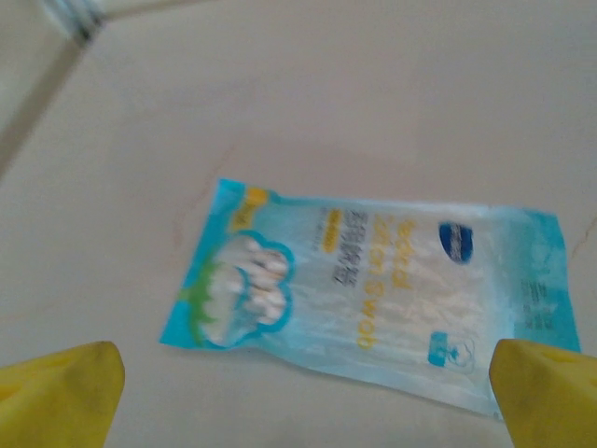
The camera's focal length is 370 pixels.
Please compare the light-blue cotton swab packet located at <364, 289> and the spot at pixel <138, 259> and say which is nearer to the camera.
the light-blue cotton swab packet located at <364, 289>
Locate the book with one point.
I don't see any book in this image.
